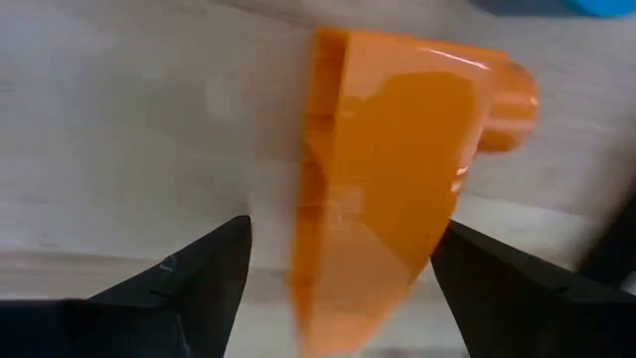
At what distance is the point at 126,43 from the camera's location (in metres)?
0.085

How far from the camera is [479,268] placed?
0.259ft

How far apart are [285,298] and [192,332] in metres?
0.076

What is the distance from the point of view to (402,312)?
15.6 centimetres

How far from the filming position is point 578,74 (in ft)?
0.387

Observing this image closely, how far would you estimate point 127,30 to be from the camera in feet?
0.275

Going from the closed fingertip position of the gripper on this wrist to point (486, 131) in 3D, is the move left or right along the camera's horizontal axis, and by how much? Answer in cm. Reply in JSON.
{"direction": "right", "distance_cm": 3.4}

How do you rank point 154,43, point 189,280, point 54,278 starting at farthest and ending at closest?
point 54,278, point 154,43, point 189,280

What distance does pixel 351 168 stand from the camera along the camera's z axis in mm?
77

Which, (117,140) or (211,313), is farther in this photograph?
(117,140)

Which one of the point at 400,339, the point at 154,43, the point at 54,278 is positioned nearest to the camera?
the point at 154,43

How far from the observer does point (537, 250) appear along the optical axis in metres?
0.156

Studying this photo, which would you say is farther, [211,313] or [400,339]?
[400,339]

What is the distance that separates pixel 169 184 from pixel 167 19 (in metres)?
0.049

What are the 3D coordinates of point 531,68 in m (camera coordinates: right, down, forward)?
(0.076, -0.038, 0.113)

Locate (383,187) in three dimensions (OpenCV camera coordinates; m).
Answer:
(0.016, 0.003, 0.080)

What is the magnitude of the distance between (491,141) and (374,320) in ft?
0.208

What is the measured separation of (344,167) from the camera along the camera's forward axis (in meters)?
0.077

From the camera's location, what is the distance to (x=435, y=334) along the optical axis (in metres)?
0.169

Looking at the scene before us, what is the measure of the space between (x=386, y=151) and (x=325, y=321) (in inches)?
2.19

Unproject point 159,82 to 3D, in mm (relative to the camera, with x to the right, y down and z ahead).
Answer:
(-45, -27, 91)

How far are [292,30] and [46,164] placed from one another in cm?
8.2

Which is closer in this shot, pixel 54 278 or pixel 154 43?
pixel 154 43

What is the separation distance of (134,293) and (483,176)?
0.410ft

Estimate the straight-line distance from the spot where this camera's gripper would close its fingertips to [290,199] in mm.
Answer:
24

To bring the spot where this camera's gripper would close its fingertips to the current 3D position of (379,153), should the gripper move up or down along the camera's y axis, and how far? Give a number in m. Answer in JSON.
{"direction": "up", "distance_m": 0.024}

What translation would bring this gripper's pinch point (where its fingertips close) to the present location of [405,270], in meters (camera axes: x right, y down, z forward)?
(0.015, 0.009, -0.016)
